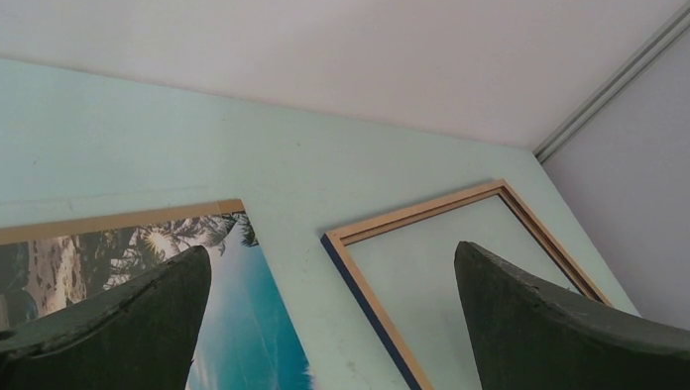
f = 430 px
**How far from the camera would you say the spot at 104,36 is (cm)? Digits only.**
54.9

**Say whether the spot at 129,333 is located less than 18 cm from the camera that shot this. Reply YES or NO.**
YES.

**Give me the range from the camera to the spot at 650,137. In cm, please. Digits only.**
82.6

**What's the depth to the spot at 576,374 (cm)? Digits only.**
7.4

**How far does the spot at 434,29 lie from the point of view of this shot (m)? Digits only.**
0.674

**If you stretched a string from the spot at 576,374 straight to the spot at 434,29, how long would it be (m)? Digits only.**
0.674

